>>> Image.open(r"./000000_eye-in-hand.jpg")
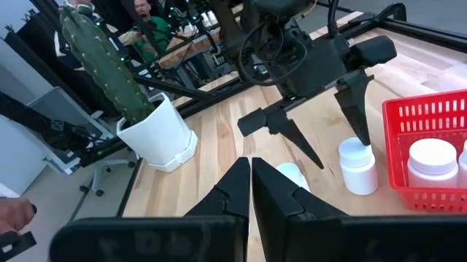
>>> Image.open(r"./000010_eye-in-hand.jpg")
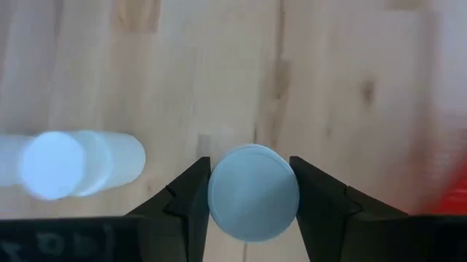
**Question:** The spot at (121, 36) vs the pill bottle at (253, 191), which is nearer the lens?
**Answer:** The pill bottle at (253, 191).

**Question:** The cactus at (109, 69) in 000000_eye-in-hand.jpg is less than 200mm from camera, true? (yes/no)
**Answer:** No.

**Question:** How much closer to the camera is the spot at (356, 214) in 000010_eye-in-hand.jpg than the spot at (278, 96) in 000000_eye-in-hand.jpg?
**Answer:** 526mm.

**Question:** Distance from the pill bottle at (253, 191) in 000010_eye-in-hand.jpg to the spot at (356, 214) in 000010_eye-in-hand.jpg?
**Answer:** About 37mm.

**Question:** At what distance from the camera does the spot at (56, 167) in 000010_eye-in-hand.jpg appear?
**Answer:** About 121mm.

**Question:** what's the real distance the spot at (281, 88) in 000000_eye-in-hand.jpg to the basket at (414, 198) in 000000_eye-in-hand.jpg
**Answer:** About 180mm.

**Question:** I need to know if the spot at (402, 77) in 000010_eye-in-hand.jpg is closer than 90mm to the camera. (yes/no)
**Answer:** No.

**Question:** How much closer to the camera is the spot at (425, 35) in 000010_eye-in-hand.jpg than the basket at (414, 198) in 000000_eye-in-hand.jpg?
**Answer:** 63mm.

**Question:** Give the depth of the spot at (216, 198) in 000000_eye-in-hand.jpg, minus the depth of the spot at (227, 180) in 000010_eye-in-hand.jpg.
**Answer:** -22mm.

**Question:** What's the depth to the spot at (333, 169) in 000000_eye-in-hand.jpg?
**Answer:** About 356mm.

